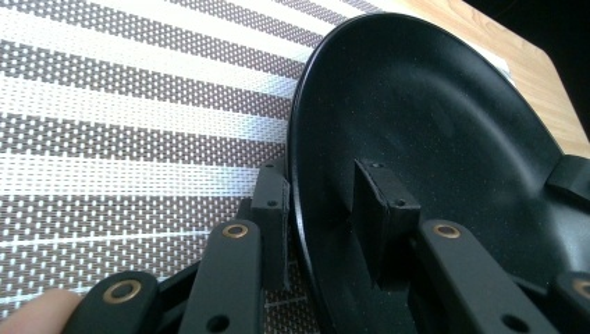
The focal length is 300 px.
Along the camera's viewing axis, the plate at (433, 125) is 18 centimeters out.
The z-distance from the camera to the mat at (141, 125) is 10 centimeters.
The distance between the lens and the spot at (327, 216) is 10 centimeters.
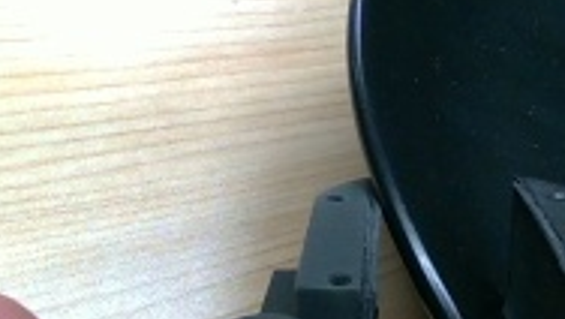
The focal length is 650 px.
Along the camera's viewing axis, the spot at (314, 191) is 17 centimeters out.
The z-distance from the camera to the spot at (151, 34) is 19 centimeters.
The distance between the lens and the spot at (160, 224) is 15 centimeters.
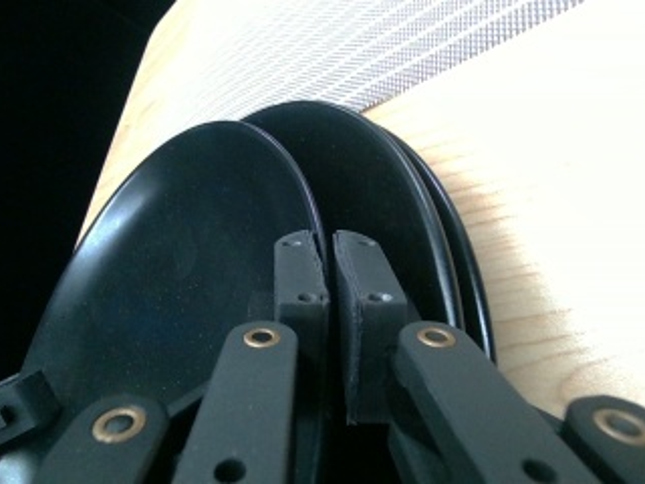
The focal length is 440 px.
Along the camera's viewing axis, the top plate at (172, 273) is 19 centimeters out.
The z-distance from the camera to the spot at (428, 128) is 16 centimeters.
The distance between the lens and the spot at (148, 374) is 19 centimeters.
